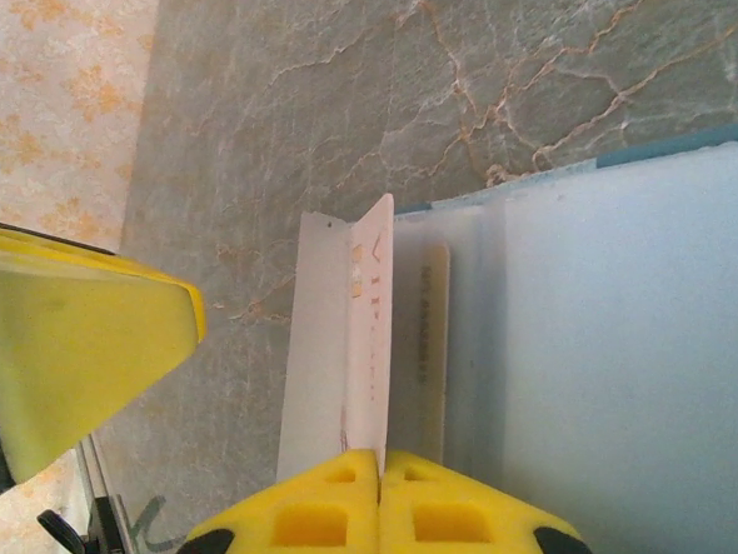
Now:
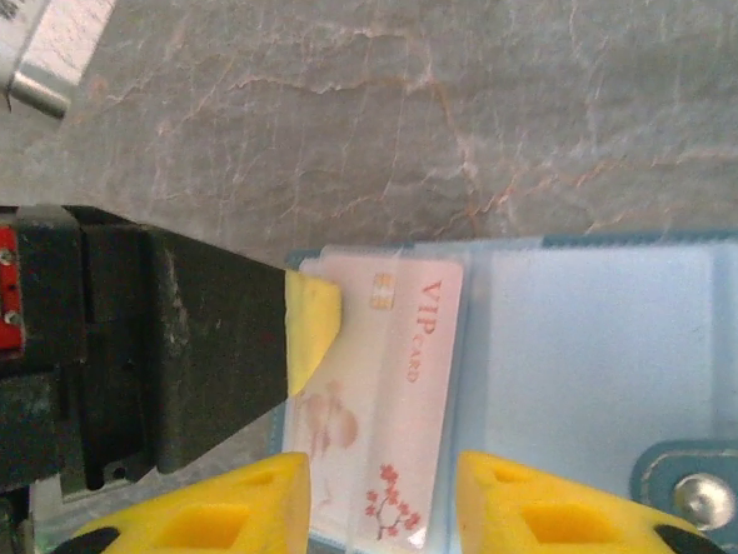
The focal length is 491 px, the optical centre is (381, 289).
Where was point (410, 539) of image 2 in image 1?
out of view
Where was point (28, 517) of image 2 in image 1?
moved
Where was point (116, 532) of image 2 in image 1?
on the gripper
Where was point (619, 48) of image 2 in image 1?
out of view
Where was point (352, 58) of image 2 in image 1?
[352, 13]
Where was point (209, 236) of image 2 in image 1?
[248, 239]
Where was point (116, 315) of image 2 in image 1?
moved
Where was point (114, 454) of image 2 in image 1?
moved
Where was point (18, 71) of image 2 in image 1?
moved
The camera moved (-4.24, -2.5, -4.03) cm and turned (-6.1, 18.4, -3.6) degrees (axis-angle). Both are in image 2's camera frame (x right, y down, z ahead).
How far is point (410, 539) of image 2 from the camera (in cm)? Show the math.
Match in image 1: out of view, so can't triangulate
Estimated depth ~ 14.3 cm
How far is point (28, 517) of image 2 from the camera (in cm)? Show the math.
Match in image 1: it moved, so can't triangulate
Estimated depth ~ 8.5 cm
